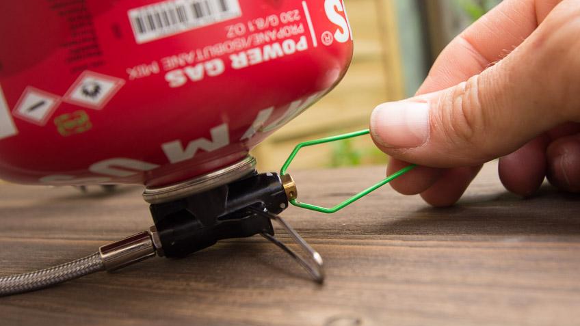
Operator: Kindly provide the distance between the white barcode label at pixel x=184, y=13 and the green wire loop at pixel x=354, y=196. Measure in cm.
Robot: 10.8 centimetres
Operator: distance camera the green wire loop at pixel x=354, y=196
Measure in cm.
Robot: 30.8 centimetres
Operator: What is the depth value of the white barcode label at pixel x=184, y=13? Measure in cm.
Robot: 23.4 centimetres
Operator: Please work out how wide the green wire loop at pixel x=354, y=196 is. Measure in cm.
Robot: 2.9 centimetres
